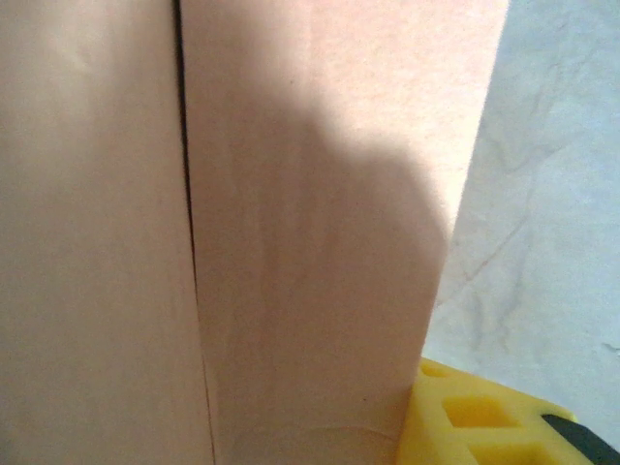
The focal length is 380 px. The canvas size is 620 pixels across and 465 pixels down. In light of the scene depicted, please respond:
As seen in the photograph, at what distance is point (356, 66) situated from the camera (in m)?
0.050

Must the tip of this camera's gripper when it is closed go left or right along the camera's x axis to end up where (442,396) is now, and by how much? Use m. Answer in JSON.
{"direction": "right", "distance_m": 0.024}

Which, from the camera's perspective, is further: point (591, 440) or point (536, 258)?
point (536, 258)

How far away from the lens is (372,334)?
2.61 inches

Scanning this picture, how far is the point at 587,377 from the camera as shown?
0.127 metres

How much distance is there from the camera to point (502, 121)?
0.139m

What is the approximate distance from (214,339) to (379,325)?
0.094 ft

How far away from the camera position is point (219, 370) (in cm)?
6.9

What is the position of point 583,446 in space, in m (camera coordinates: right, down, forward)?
(0.040, 0.031, 0.055)

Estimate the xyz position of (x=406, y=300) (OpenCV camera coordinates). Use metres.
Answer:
(0.017, 0.011, 0.064)

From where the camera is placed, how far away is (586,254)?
0.416 ft

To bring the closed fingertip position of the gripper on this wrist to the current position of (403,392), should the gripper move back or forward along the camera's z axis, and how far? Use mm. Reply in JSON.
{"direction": "back", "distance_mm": 22}

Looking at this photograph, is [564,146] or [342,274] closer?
[342,274]

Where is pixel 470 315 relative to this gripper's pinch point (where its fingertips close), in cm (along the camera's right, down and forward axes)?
(6.3, -0.4, 5.2)

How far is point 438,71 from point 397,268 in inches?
1.18

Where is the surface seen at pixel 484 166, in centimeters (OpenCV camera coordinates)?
(6.8, -2.5, 14.2)

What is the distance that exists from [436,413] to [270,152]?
0.051m

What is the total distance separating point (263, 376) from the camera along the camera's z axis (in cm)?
7.0

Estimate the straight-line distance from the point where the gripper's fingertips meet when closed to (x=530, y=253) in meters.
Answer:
0.095

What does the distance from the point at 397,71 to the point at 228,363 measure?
0.055m

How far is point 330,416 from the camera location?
0.239ft

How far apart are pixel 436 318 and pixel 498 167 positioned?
2.46 inches

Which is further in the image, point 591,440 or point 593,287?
point 593,287

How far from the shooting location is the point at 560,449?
2.12 inches
